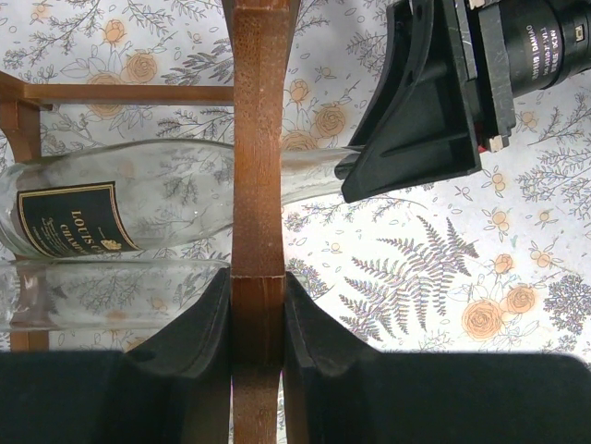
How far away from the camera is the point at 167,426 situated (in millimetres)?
50

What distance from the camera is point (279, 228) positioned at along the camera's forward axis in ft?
0.388

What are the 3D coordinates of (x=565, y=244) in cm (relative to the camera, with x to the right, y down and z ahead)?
(25.6, 2.2, 39.4)

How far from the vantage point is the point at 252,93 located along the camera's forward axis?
0.383 ft

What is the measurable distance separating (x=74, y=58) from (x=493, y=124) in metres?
0.342

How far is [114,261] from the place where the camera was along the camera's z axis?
35.8cm

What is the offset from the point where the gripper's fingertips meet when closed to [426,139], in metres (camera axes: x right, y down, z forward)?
(0.089, -0.069, 0.090)

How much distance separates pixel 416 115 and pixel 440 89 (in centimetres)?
1.8

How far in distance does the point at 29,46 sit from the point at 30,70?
21 mm

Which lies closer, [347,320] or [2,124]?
[2,124]

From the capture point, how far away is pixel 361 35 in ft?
1.187

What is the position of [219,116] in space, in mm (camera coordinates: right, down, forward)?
(-70, -96, 357)

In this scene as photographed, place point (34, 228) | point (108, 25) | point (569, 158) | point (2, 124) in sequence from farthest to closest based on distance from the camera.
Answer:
1. point (569, 158)
2. point (108, 25)
3. point (2, 124)
4. point (34, 228)

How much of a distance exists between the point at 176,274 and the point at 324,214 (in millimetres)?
148

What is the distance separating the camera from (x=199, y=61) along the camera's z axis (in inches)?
13.85

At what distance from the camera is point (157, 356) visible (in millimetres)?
69

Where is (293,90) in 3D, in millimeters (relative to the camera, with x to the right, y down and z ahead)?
(-3, -119, 361)

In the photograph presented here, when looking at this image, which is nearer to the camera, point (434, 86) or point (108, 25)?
point (434, 86)

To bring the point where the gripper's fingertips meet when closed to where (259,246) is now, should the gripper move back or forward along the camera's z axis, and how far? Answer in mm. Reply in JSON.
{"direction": "back", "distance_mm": 33}

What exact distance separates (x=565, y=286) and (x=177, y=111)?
403mm

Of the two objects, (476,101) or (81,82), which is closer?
(476,101)

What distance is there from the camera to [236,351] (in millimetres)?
114

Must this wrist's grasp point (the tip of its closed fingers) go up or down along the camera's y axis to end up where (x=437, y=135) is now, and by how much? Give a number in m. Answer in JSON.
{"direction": "up", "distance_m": 0.071}

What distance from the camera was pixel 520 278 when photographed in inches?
15.49

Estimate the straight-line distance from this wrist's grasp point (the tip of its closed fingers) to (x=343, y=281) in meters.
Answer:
0.240

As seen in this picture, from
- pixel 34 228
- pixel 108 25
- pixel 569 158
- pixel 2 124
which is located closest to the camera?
pixel 34 228
